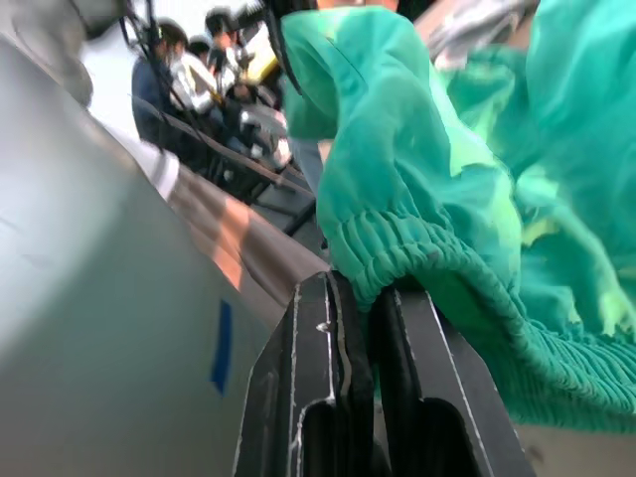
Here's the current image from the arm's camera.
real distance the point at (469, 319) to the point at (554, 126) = 0.200 m
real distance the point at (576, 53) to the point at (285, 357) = 0.274 m
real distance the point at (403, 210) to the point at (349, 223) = 0.013 m
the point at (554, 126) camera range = 0.232 m
